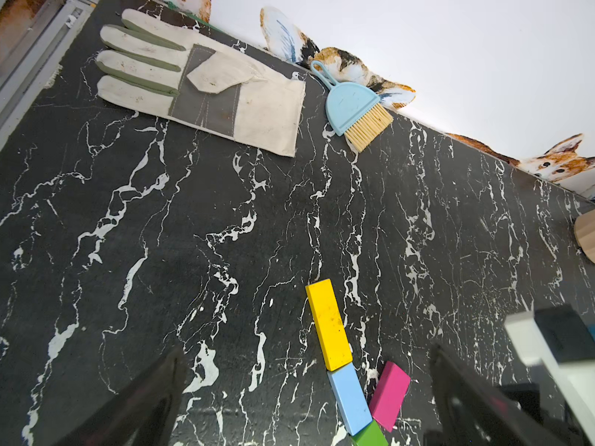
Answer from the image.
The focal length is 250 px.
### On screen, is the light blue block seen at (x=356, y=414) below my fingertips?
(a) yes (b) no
(a) yes

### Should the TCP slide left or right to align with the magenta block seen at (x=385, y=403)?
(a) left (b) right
(b) right

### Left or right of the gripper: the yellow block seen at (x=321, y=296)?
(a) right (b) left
(a) right

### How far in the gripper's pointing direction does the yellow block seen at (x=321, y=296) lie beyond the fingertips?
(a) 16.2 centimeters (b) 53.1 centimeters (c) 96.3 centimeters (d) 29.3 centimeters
(a) 16.2 centimeters

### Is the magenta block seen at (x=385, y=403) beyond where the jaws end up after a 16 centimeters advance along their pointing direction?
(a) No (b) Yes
(a) No

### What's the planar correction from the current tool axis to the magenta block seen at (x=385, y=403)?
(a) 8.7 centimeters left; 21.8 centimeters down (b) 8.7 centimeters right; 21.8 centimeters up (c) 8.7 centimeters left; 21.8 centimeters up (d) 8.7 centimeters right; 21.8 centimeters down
(d) 8.7 centimeters right; 21.8 centimeters down

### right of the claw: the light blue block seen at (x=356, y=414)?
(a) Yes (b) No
(a) Yes

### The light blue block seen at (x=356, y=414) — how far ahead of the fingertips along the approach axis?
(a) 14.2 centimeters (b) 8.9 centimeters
(b) 8.9 centimeters

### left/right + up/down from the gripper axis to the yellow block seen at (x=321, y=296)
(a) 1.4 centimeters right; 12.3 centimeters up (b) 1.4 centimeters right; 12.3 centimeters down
(b) 1.4 centimeters right; 12.3 centimeters down

